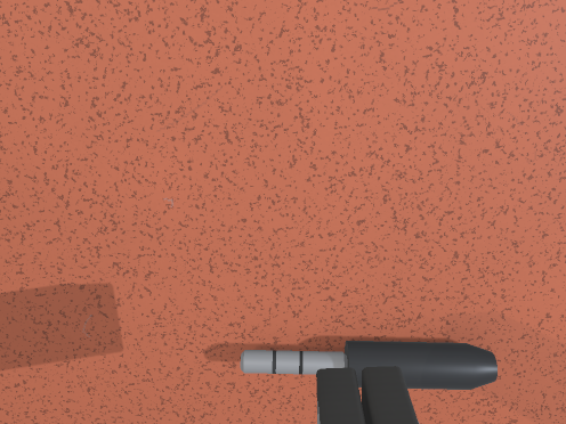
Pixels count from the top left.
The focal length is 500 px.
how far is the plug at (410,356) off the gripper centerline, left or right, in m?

Right: 0.020 m.

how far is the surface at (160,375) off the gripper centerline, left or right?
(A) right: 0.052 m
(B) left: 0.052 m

B

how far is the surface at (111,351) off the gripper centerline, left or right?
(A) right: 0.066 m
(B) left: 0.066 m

B

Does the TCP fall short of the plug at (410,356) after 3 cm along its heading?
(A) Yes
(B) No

A

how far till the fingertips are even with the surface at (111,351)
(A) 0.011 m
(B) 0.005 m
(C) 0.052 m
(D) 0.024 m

C

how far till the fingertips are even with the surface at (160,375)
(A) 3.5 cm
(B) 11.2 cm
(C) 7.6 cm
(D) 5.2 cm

D

